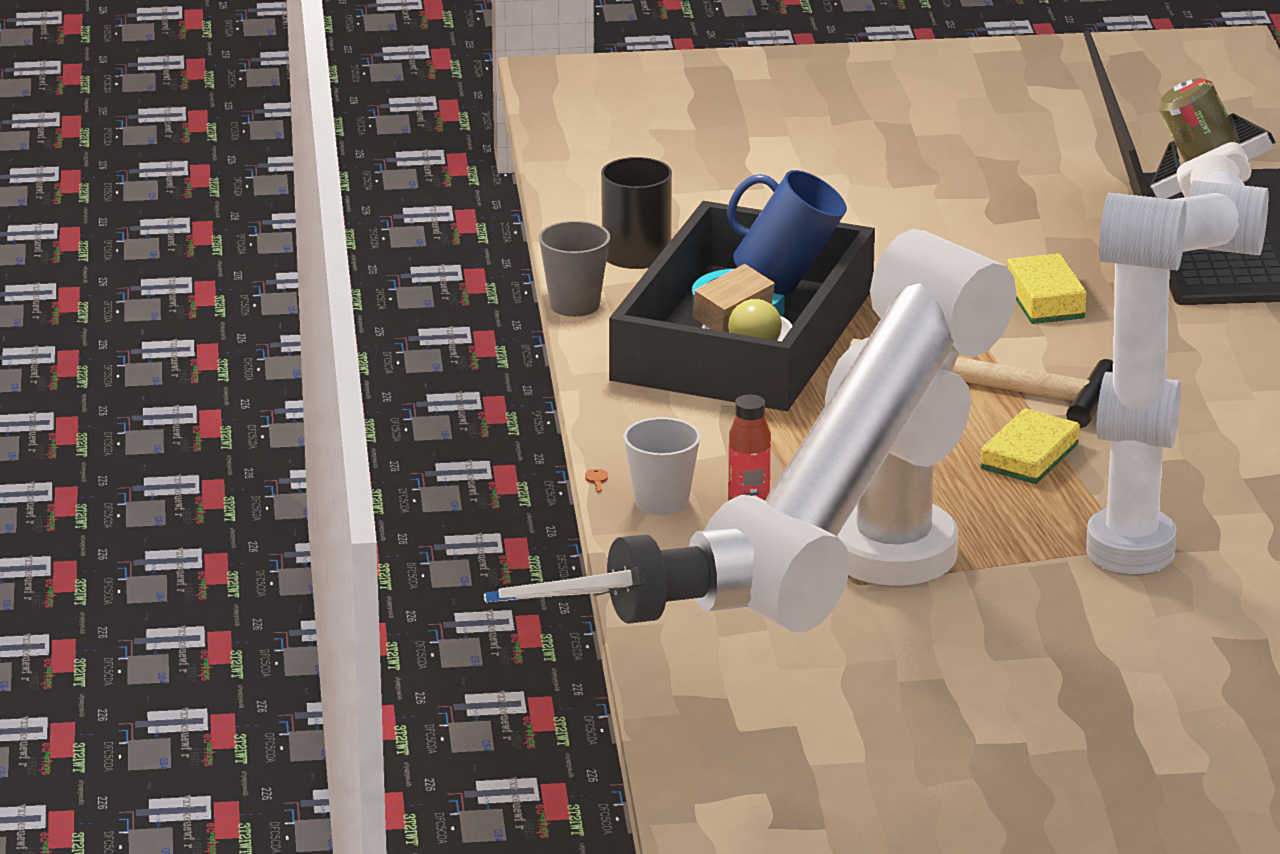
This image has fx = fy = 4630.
1. How long is the cup near 661,463 from one end to the other? Don't use digits.
Ten centimetres
2. Is the breadth of the jar near 1196,118 smaller than 10 centimetres?
Yes
3. Width across the cup near 661,463, please. Don't use digits.
Seven centimetres
